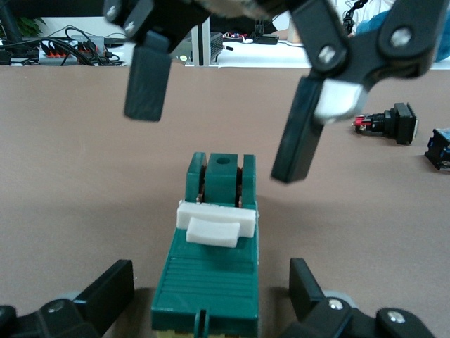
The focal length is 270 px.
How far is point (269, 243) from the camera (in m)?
0.18
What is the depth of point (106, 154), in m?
0.28
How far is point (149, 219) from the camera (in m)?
0.20
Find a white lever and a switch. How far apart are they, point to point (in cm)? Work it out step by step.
White lever: at (214, 225), depth ≈ 12.6 cm
Switch: at (211, 271), depth ≈ 12.0 cm
Gap across the image ≈ 1.9 cm
Depth gap = 12.6 - 12.0 = 0.6 cm
Distance = √(gap across the image² + depth gap²) = √(1.9² + 0.6²) = 2.0 cm
